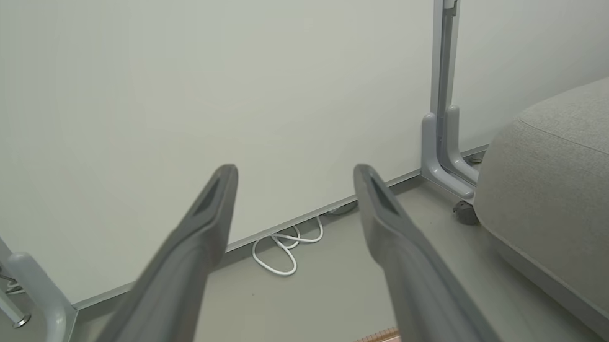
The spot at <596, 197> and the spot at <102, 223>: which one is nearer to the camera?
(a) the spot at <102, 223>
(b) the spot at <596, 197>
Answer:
b
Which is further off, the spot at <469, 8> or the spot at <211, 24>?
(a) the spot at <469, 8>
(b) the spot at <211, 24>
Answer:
a
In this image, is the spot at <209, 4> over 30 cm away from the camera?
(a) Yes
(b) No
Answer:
a
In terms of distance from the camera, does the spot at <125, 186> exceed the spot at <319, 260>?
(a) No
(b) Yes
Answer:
a
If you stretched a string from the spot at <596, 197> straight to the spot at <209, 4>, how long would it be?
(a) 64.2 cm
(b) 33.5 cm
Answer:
a
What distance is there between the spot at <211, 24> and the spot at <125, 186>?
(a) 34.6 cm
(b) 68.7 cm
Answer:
a
